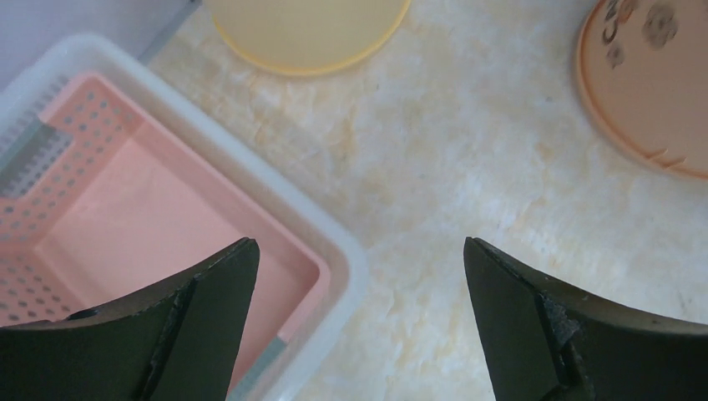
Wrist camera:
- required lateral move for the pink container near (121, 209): Left.
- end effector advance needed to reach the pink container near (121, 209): 16.2 centimeters.
